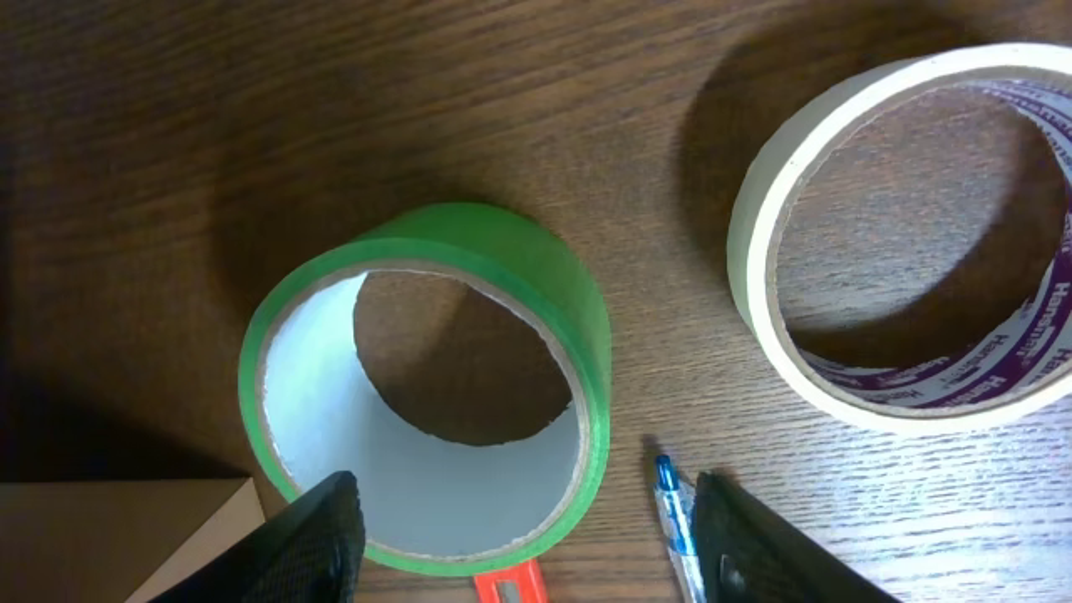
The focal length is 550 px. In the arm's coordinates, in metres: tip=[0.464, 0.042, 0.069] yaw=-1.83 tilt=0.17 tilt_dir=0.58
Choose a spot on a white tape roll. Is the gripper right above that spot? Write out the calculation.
White tape roll: pixel (968, 391)
Where the gripper would land: (564, 335)
Offset right in the image ≈ 0.105 m
Offset up in the image ≈ -0.002 m
Image right, in the arm's axes = (cos(yaw), sin(yaw)) = (cos(-1.83), sin(-1.83)) = (-0.256, -0.967)
Image up, in the arm's axes = (-sin(yaw), cos(yaw)) = (0.967, -0.256)
Move = offset right * image right + offset up * image up = 0.105 * (-0.256, -0.967) + (-0.002) * (0.967, -0.256) = (-0.029, -0.101) m
New position = tip + move = (0.464, 0.042) + (-0.029, -0.101) = (0.435, -0.059) m
Length of the move = sqrt((-0.029)^2 + (-0.101)^2) = 0.105 m
Lined up (within 0.02 m)? 0.105 >= 0.02, so no
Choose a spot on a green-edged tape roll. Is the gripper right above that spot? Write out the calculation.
Green-edged tape roll: pixel (471, 508)
Where the gripper would land: (564, 335)
Offset right in the image ≈ -0.022 m
Offset up in the image ≈ -0.040 m
Image right, in the arm's axes = (cos(yaw), sin(yaw)) = (cos(-1.83), sin(-1.83)) = (-0.256, -0.967)
Image up, in the arm's axes = (-sin(yaw), cos(yaw)) = (0.967, -0.256)
Move = offset right * image right + offset up * image up = -0.022 * (-0.256, -0.967) + (-0.040) * (0.967, -0.256) = (-0.033, 0.032) m
New position = tip + move = (0.464, 0.042) + (-0.033, 0.032) = (0.431, 0.074) m
Length of the move = sqrt((-0.033)^2 + 0.032^2) = 0.046 m
Lined up (within 0.02 m)? 0.046 >= 0.02, so no
